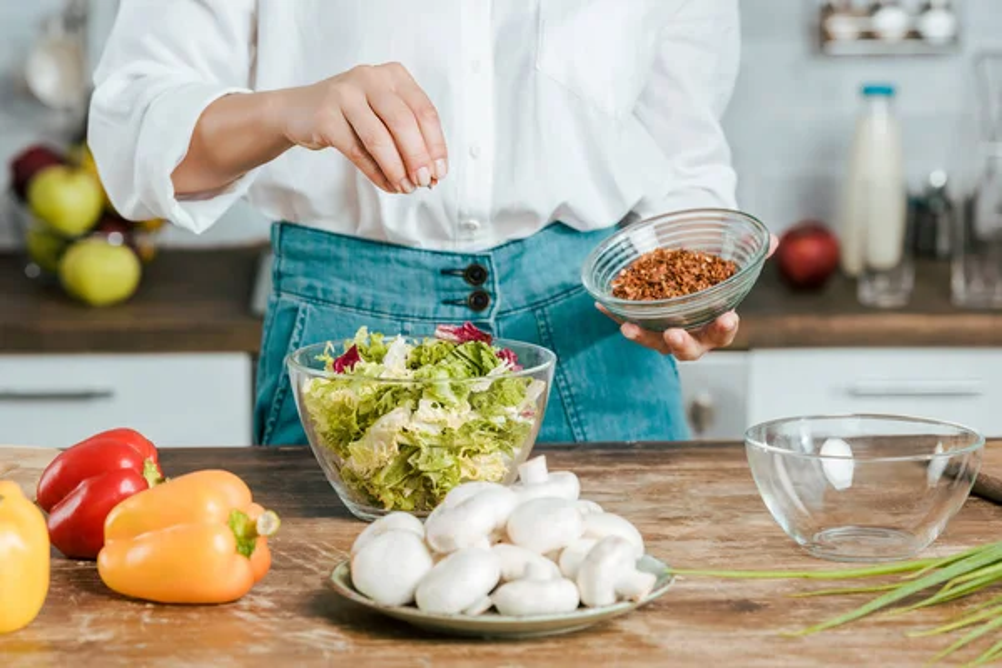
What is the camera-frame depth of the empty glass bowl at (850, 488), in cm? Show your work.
Edges: (747, 462), (981, 462)
Actual span across the line of sight ≈ 14.9 cm
Apparent span = 981 − 747 = 234 px
Focal length ≈ 2200 px
Distance from the camera = focal length × actual span / apparent span = 2200 × 14.9 / 234 = 140.1 cm
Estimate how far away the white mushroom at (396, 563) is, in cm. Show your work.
Edges: (349, 564), (433, 564)
Actual span across the line of sight ≈ 4.9 cm
Apparent span = 433 − 349 = 84 px
Distance from the camera = focal length × actual span / apparent span = 2200 × 4.9 / 84 = 128.3 cm
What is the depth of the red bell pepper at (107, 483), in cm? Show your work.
Edges: (143, 434), (50, 541)
Actual span across the line of sight ≈ 9.2 cm
Apparent span = √((143 − 50)² + (541 − 434)²) = 142 px
Distance from the camera = focal length × actual span / apparent span = 2200 × 9.2 / 142 = 142.5 cm
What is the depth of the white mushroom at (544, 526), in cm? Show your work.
Edges: (505, 526), (582, 526)
Actual span across the line of sight ≈ 4.5 cm
Apparent span = 582 − 505 = 77 px
Distance from the camera = focal length × actual span / apparent span = 2200 × 4.5 / 77 = 128.6 cm
